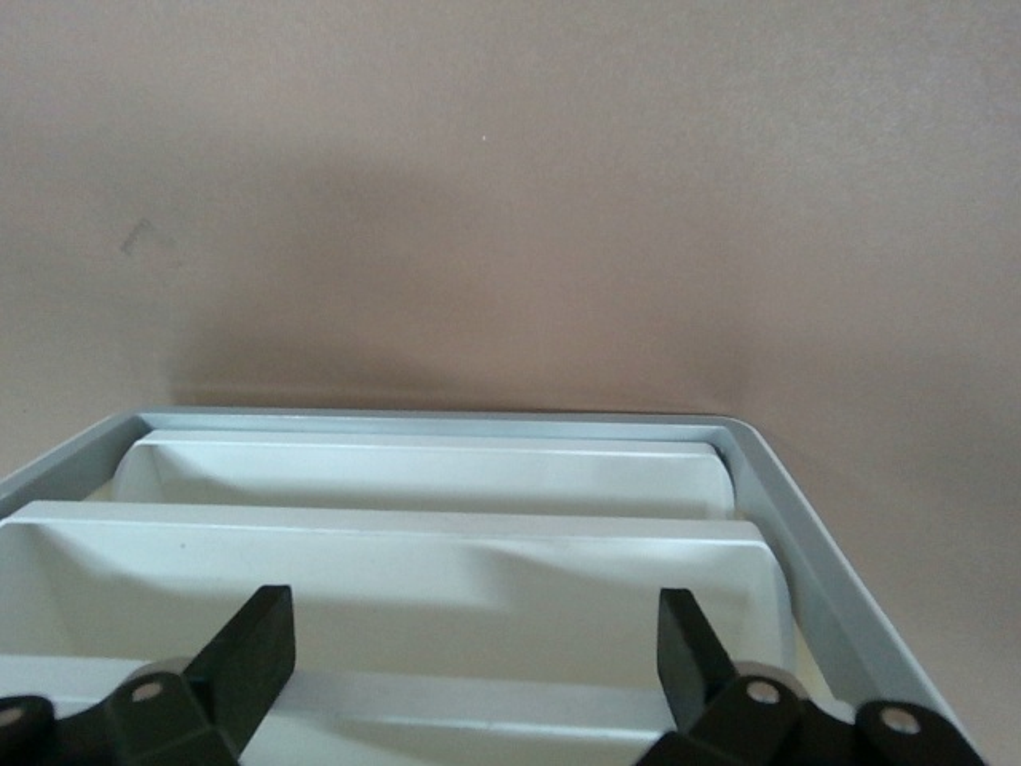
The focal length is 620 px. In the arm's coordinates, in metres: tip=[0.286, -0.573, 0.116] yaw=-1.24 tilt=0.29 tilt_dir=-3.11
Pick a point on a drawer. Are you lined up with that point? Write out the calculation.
Drawer: pixel (383, 583)
Where the gripper would land: (476, 623)
Gap right in the image ≈ -0.036 m
Gap up in the image ≈ -0.015 m (as if seen from straight overhead; perspective puts the point's pixel above the landing spot)
Image right, in the arm's axes = (cos(yaw), sin(yaw)) = (cos(-1.24), sin(-1.24)) = (0.325, -0.946)
Image up, in the arm's axes = (-sin(yaw), cos(yaw)) = (0.946, 0.325)
Move = gap right * image right + gap up * image up = -0.036 * (0.325, -0.946) + (-0.015) * (0.946, 0.325) = (-0.026, 0.029) m
Target = tip + move = (0.286, -0.573) + (-0.026, 0.029) = (0.260, -0.544) m
Length of the move = sqrt((-0.026)^2 + 0.029^2) = 0.039 m
Lined up (within 0.02 m)? 0.039 >= 0.02, so no
